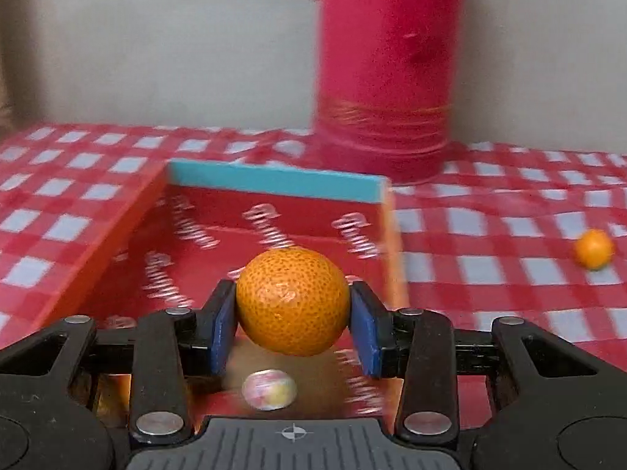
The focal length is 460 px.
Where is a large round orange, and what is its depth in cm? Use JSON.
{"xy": [292, 295], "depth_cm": 12.3}
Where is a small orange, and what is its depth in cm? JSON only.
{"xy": [594, 249], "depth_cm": 29.9}
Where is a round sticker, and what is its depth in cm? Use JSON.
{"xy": [268, 389], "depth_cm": 18.2}
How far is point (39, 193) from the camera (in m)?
0.40
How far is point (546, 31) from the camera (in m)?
0.48
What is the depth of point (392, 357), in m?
0.10
